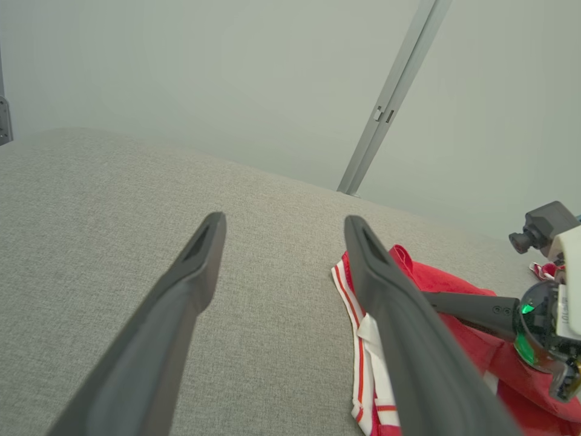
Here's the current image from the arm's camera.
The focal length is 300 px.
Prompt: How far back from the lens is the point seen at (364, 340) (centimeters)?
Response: I'd say 27.0 centimetres.

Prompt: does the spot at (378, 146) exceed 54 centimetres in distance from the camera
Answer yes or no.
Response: Yes

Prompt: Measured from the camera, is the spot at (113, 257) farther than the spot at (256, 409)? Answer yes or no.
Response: Yes

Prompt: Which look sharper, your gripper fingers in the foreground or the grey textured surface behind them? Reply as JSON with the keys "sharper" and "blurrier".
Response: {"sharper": "grey textured surface", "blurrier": "gripper fingers"}

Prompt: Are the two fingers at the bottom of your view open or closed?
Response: Open, with a gap between them

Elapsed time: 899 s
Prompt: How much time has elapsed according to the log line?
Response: The elapsed time is 899 seconds.

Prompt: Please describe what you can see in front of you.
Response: Two dark gripper fingers reach over a grey, textured surface with a pale, plain panel or wall behind it. On the right lies red fabric with white parts and striped edging, and another robotic-looking device with a dark jaw and a green glow is over it.

